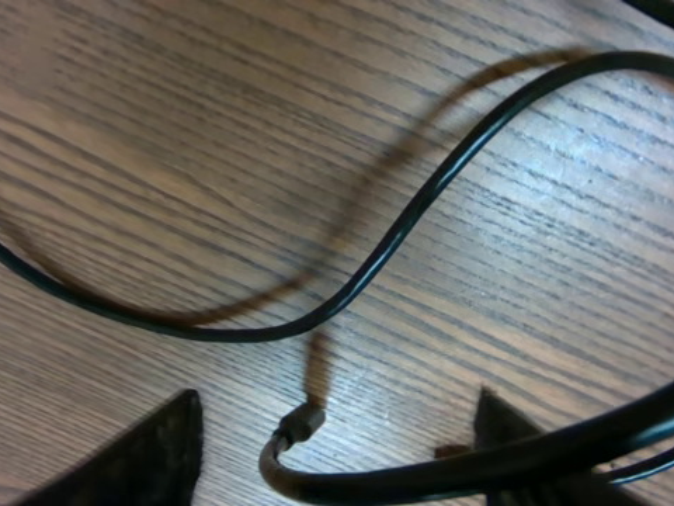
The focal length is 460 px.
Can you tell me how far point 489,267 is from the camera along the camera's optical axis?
0.507 feet

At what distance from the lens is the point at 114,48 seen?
0.480 ft

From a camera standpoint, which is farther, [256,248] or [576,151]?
[256,248]

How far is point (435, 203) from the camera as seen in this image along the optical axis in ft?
0.492

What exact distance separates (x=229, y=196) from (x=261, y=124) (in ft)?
0.088

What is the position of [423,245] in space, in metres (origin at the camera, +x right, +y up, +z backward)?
(0.029, 0.003, -0.155)

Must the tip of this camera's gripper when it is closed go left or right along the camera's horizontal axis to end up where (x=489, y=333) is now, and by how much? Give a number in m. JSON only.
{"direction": "right", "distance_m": 0.054}

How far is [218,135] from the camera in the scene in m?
0.151

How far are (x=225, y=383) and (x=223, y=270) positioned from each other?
4.7 centimetres

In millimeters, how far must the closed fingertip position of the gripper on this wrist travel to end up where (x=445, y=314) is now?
77

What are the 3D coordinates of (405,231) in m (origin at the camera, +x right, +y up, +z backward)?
(0.023, 0.007, -0.151)

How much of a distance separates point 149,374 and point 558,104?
0.177 meters

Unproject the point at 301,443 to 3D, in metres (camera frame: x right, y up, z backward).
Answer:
(-0.014, -0.077, -0.185)

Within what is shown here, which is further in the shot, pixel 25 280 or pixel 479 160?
pixel 25 280

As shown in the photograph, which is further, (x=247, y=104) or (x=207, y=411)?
(x=207, y=411)

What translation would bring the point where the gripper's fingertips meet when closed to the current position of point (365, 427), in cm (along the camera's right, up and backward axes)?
(1.1, -3.5, -8.5)

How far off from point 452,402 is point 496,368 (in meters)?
0.021

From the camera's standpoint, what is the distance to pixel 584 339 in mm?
159

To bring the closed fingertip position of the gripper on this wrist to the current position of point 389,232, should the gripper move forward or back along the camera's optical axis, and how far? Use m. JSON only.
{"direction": "forward", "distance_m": 0.057}

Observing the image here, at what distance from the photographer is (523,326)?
16.0 centimetres

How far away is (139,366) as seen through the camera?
0.599 feet

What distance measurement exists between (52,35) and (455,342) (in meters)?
0.170

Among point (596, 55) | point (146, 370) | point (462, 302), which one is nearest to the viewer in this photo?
point (596, 55)

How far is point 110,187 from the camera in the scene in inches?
6.34

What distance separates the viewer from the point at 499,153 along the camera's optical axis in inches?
5.62

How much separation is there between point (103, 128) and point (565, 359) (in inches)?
7.08

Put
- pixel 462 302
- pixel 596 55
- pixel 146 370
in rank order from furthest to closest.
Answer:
pixel 146 370 → pixel 462 302 → pixel 596 55
